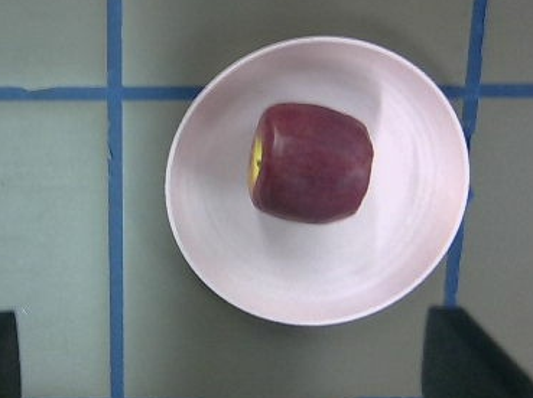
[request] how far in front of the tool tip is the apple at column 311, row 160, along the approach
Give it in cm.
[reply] 23.3 centimeters.
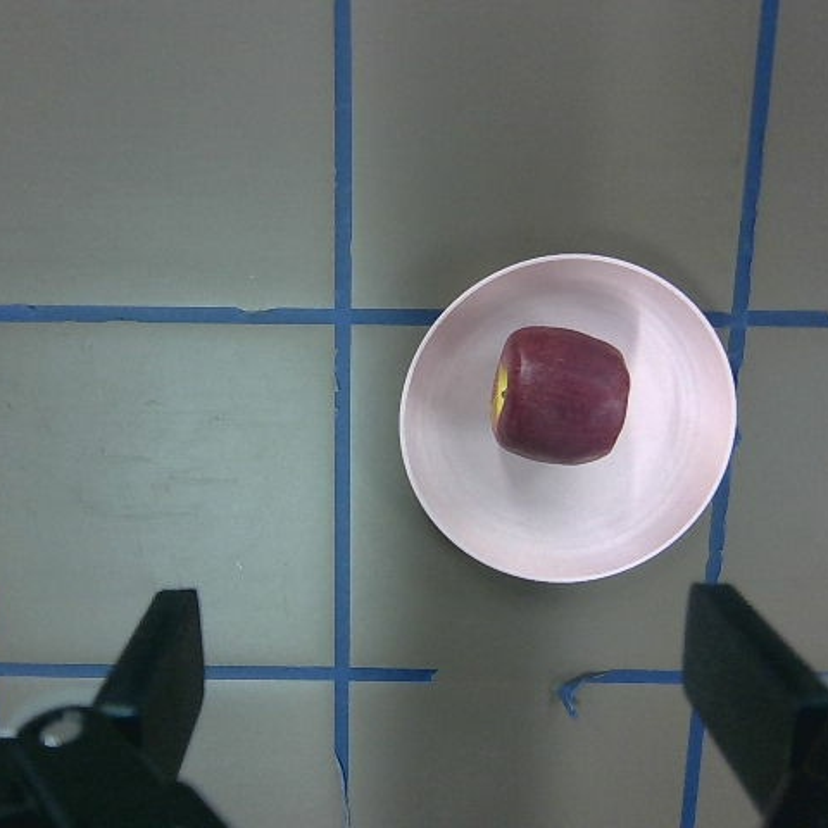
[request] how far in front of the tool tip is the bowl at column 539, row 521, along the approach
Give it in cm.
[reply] 33.9 centimeters.
